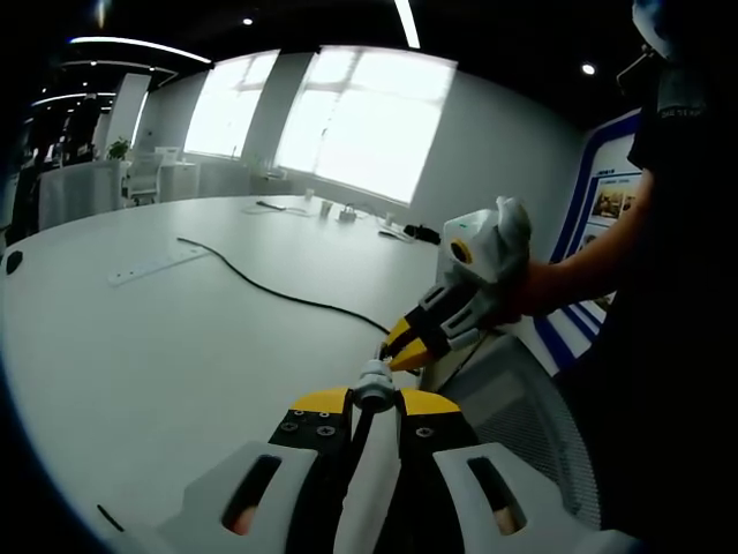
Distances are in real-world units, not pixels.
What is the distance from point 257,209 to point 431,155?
1.807 meters

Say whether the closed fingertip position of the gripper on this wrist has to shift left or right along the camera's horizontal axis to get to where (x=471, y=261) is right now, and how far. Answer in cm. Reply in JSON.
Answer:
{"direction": "right", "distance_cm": 8.8}

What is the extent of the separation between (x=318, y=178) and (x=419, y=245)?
1.689 metres

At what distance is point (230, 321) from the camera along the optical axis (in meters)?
0.358

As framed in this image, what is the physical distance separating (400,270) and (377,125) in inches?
82.85

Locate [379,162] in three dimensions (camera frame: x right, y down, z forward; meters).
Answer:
(0.067, -1.238, 2.380)

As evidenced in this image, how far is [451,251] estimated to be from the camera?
9.31 inches

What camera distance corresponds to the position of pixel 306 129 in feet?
8.132

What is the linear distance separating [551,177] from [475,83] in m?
1.249

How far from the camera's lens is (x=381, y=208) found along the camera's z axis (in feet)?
8.114

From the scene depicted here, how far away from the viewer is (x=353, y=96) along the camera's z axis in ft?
7.227

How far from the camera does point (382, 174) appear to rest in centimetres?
242.0

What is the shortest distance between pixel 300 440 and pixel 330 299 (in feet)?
1.593

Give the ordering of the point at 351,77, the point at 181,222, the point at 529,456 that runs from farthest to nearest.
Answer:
the point at 351,77 > the point at 181,222 > the point at 529,456

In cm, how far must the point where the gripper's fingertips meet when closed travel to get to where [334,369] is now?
25.9

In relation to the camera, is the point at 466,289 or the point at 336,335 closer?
the point at 466,289

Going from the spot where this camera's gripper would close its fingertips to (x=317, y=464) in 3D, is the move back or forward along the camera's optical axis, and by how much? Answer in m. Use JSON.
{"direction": "back", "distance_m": 0.063}

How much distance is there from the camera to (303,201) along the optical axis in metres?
1.674

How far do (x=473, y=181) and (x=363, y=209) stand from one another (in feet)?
3.822

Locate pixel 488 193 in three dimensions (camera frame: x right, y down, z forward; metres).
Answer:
(1.123, -0.838, 2.097)

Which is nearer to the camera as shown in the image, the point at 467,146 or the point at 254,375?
the point at 254,375

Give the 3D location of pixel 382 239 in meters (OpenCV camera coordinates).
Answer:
(0.046, -0.212, 1.297)

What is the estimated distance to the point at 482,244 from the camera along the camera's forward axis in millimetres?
195

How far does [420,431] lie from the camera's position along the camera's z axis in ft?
0.236

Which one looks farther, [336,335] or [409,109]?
[409,109]

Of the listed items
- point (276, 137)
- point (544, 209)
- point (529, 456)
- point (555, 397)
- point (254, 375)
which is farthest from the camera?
point (276, 137)

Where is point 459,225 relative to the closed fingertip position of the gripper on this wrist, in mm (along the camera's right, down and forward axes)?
(77, -108, 99)
